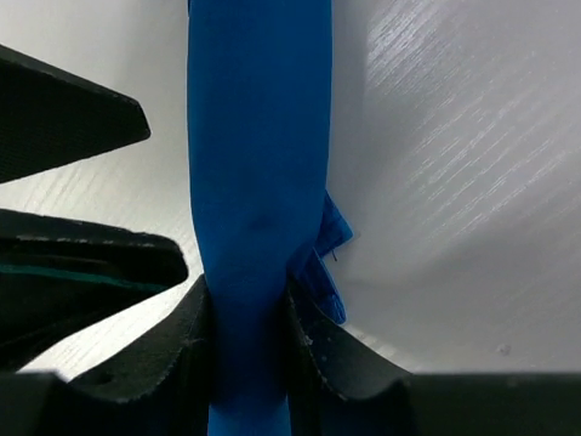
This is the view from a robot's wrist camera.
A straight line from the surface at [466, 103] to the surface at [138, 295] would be 89 mm long.
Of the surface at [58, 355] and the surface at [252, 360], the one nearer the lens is the surface at [252, 360].
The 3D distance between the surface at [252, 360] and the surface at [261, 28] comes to 83 mm.
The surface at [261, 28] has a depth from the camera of 109 mm.
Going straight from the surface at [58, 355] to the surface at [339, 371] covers 192 mm.
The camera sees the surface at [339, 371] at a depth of 75 mm.
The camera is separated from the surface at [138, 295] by 95 mm.
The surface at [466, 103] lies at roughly 118 mm from the camera.
